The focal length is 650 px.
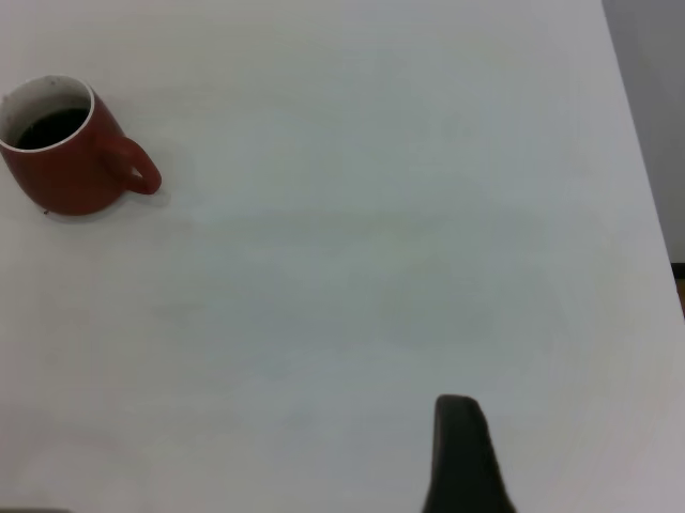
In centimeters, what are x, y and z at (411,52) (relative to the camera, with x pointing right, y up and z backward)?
(7.3, 20.5, -64.1)

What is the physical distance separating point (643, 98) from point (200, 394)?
0.727 meters

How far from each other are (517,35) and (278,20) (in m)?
0.239

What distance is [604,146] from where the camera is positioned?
23.15 inches

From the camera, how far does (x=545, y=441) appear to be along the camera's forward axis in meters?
0.463

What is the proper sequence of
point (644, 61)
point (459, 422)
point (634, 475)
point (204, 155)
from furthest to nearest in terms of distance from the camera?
1. point (644, 61)
2. point (204, 155)
3. point (634, 475)
4. point (459, 422)

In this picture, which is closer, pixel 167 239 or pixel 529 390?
pixel 529 390

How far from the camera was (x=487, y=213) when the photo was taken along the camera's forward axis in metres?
0.553

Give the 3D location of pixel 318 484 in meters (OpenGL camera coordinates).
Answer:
(-0.012, -0.153, -0.447)

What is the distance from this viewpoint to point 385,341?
0.498 m

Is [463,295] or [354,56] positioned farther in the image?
[354,56]

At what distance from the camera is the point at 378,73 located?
62.8 centimetres

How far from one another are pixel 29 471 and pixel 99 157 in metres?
0.235

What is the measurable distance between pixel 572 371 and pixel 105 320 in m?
0.355

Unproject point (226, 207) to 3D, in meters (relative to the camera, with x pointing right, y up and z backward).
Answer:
(-0.094, 0.046, -0.553)

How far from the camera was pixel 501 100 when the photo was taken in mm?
612

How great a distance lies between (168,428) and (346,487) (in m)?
0.132

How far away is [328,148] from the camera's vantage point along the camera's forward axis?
0.585 m

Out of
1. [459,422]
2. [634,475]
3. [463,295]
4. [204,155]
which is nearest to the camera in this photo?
[459,422]

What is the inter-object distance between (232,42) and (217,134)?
0.377ft

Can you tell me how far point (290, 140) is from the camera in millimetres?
588

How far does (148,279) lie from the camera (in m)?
0.520

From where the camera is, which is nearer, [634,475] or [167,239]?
[634,475]
